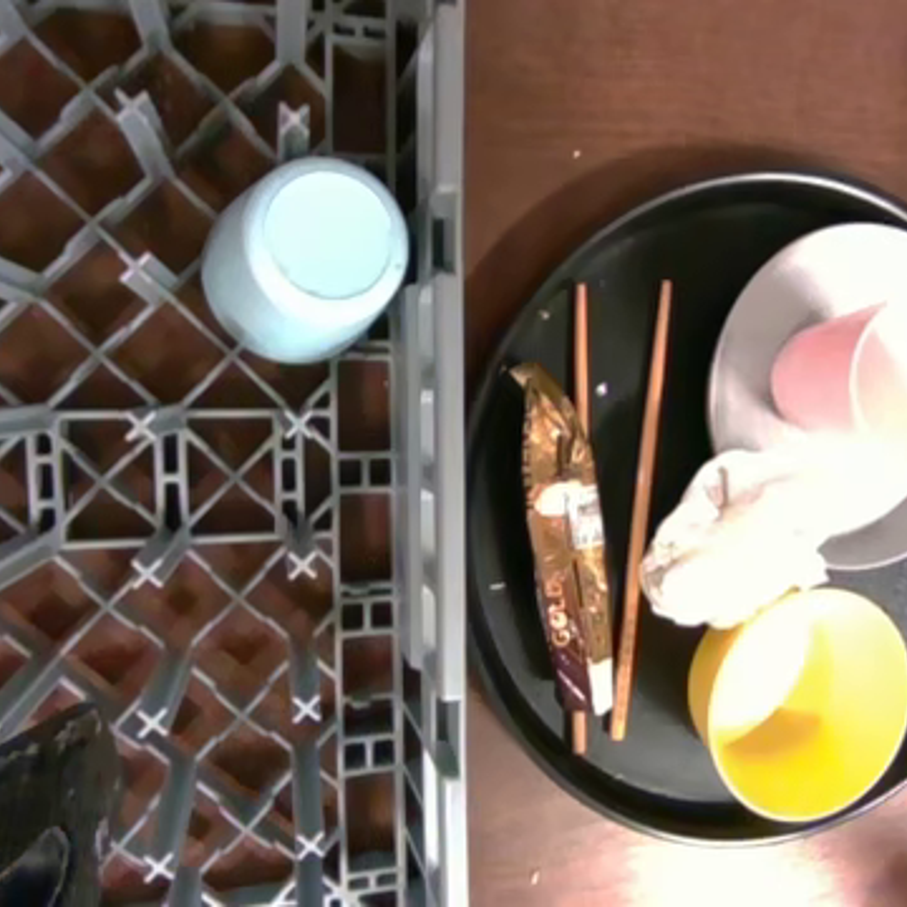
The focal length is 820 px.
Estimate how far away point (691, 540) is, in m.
0.393
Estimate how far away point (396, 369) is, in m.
0.372
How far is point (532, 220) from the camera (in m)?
0.407
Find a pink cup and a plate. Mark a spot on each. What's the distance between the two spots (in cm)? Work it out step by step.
Pink cup: pixel (883, 376), depth ≈ 36.6 cm
Plate: pixel (855, 265), depth ≈ 43.9 cm
Offset in the image plane ≈ 6.9 cm
Depth offset = 43.9 − 36.6 = 7.3 cm
Straight-line distance = √(offset in the image plane² + depth offset²) = √(6.9² + 7.3²) = 10.0 cm
